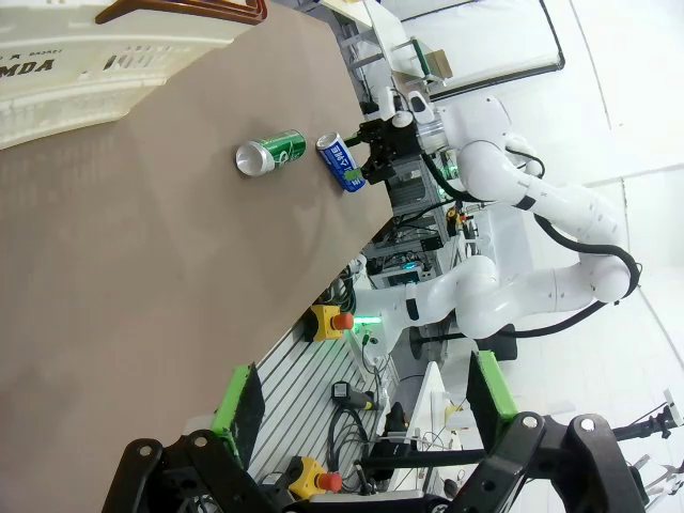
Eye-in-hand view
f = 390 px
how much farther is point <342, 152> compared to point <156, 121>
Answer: 14.2 inches.
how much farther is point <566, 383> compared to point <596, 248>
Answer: 87.4 inches.
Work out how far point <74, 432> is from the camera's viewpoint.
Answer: 10.0 inches.
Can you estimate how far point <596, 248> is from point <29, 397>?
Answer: 34.6 inches.
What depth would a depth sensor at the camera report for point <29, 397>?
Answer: 8.9 inches.
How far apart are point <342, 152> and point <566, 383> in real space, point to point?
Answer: 123.5 inches.
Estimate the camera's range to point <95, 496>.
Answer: 9.9 inches.
